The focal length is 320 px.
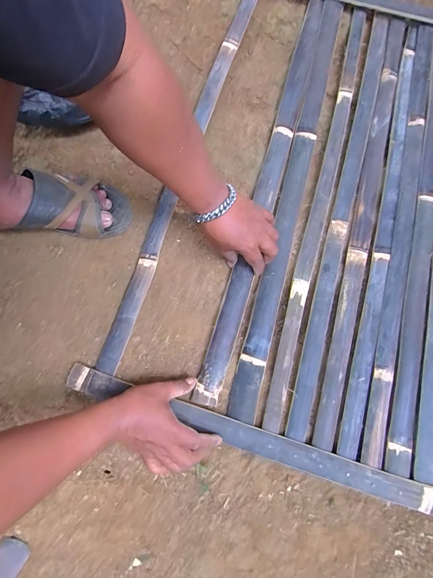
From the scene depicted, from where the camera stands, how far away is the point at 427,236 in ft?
1.769

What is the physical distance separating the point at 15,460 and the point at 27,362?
0.805 feet

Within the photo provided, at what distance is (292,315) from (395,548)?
0.369m

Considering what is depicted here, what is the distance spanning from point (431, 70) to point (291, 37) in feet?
0.910

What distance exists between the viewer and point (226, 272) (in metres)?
0.545

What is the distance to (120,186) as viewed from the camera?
23.34 inches

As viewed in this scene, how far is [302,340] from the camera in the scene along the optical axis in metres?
0.524

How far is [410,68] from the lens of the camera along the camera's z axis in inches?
24.05

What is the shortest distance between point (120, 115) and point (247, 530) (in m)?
0.554

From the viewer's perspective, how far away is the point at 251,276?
525 millimetres

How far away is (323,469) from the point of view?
45.6 cm

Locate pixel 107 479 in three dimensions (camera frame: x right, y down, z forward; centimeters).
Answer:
(-16.7, 29.3, 49.0)

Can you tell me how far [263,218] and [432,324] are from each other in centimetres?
32.6

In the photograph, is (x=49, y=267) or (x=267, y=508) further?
(x=49, y=267)

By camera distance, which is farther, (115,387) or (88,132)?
(88,132)

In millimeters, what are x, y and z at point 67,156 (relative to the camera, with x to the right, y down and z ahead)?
(-283, -250, 605)

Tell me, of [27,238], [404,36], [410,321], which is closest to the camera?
[410,321]

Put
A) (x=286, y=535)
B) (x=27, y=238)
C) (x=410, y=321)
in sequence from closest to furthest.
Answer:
(x=286, y=535), (x=410, y=321), (x=27, y=238)

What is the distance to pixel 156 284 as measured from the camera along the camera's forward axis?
0.542m

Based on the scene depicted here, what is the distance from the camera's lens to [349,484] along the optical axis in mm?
452

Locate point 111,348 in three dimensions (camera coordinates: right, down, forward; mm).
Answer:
(-168, 96, 511)

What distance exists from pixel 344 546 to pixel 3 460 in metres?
0.473

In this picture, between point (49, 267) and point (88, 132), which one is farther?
point (88, 132)
